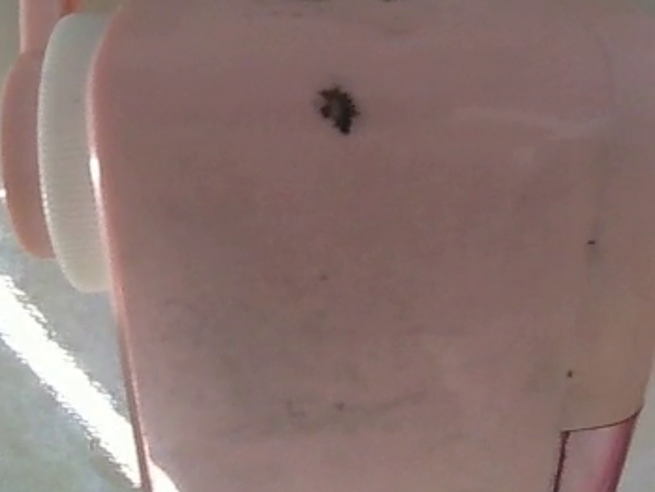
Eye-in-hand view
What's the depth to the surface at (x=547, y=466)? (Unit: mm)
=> 90
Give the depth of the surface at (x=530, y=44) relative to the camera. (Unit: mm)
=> 70
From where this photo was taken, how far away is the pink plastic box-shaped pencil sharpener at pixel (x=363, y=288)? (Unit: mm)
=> 76
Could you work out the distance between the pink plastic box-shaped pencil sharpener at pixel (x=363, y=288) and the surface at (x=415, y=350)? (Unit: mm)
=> 10
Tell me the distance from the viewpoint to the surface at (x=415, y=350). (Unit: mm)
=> 80
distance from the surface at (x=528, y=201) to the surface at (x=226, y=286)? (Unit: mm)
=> 31
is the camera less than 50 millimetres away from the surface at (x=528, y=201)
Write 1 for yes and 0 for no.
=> 0
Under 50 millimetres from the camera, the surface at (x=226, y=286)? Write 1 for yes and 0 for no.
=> 0
